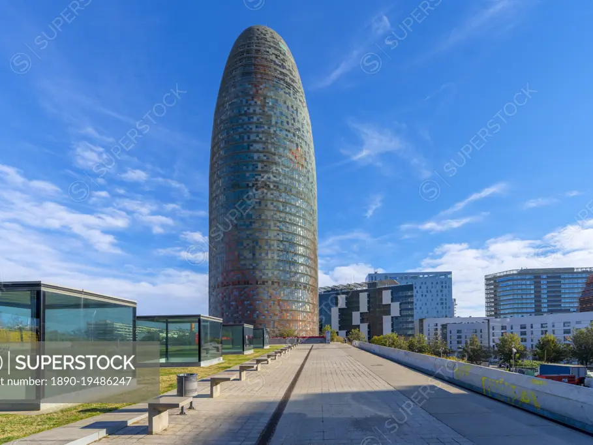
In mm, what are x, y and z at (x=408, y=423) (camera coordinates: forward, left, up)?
(12475, -2987, -5372)

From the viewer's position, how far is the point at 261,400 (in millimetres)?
16423

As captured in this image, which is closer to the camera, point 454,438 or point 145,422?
point 454,438

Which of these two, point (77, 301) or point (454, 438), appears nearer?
point (454, 438)

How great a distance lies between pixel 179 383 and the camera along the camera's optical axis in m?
15.1

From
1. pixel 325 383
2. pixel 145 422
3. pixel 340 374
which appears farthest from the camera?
pixel 340 374

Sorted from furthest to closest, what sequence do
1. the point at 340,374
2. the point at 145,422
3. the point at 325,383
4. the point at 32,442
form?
the point at 340,374, the point at 325,383, the point at 145,422, the point at 32,442

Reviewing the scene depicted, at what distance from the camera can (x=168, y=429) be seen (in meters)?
11.9

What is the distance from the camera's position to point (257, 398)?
16.7 meters

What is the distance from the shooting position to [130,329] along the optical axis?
22.2 meters

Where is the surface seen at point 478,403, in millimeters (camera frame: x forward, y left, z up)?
(15481, -6059, -6029)

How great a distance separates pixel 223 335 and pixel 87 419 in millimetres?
36211

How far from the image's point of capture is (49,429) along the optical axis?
11.7 metres

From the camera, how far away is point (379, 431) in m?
11.5

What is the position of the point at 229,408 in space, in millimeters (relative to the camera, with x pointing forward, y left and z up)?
(14653, 2100, -5829)

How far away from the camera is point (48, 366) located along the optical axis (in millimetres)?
14981

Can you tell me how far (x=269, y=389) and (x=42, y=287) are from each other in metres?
9.59

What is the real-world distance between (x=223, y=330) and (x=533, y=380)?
37849 millimetres

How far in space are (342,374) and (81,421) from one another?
16.2 meters

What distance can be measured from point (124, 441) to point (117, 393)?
816 centimetres

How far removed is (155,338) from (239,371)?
11.1 m

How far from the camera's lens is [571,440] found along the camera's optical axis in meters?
10.5
